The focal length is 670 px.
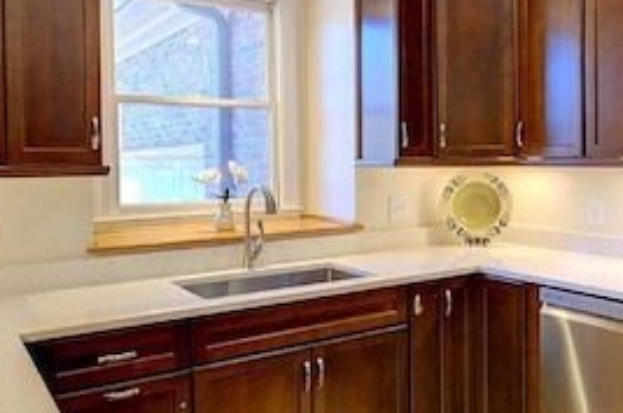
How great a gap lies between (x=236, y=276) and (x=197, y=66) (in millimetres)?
1139

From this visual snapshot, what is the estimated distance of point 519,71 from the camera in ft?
9.99

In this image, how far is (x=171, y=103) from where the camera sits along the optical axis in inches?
128

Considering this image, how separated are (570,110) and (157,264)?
188 cm

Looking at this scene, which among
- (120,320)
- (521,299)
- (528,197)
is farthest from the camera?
(528,197)

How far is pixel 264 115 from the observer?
354cm

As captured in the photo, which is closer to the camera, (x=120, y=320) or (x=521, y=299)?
(x=120, y=320)

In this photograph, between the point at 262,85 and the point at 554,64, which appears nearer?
the point at 554,64

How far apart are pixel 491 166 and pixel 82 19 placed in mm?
2058

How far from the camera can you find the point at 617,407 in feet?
7.70

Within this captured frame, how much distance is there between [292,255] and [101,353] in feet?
3.70

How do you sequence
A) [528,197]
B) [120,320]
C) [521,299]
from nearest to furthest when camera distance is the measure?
[120,320] < [521,299] < [528,197]

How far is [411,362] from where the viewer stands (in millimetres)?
2792

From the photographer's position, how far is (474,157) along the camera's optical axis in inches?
124

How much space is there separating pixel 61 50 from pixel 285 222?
145cm

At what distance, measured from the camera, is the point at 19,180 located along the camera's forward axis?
8.55 feet

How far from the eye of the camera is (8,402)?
4.97 feet

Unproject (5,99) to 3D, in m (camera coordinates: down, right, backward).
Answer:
(-0.35, -0.96, -2.22)

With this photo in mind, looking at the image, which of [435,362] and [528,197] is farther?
[528,197]

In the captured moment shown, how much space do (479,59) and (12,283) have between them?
2.19m

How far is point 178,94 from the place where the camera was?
330 centimetres

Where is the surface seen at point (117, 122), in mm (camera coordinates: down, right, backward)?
(-393, -873, -3140)

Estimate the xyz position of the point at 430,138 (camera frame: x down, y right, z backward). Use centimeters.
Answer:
(-33, 58, -313)
